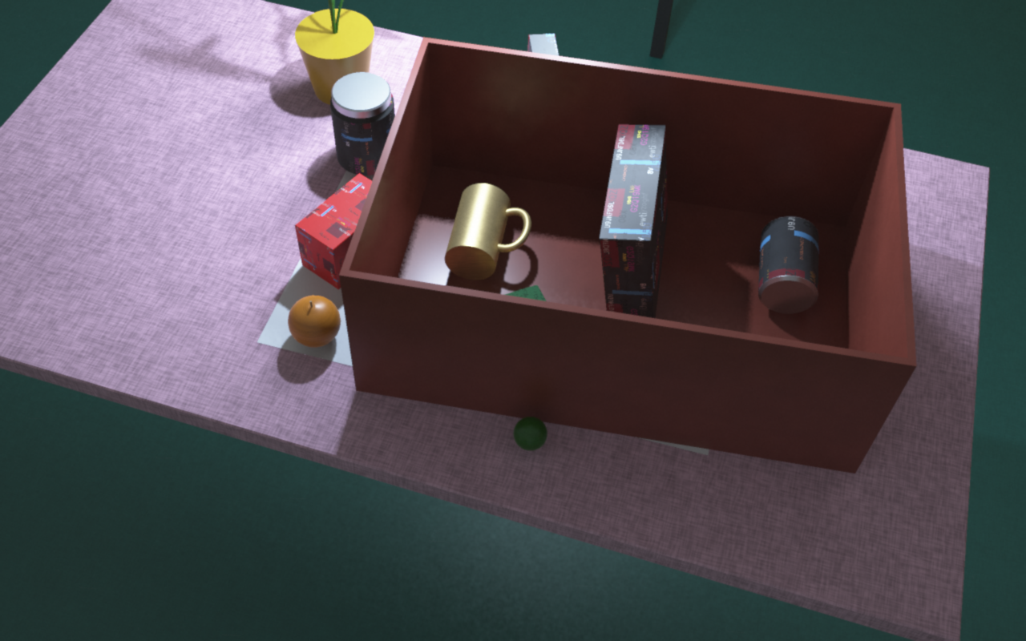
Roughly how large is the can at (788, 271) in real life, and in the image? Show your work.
Physical span ≈ 12.6 cm
Opposite edges: (788, 216), (788, 313)
Span in pixels = 313 - 216 = 97 px
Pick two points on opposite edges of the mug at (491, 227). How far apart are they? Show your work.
Physical span ≈ 12.4 cm
Opposite edges: (477, 279), (502, 190)
Span in pixels = sqrt((502 - 477)^2 + (279 - 190)^2) = 92 px
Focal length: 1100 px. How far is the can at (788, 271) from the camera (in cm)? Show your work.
Distance from the camera = focal length * physical span / span in pixels = 1100 * 12.6 / 97 = 142.9 cm
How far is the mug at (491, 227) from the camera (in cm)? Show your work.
Distance from the camera = focal length * physical span / span in pixels = 1100 * 12.4 / 92 = 148.3 cm
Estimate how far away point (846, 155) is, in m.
1.42
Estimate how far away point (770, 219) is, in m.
1.52
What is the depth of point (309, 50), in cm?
155.3
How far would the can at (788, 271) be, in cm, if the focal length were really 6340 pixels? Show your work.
Distance from the camera = focal length * physical span / span in pixels = 6340 * 12.6 / 97 = 823.5 cm
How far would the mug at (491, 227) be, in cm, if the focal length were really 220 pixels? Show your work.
Distance from the camera = focal length * physical span / span in pixels = 220 * 12.4 / 92 = 29.7 cm
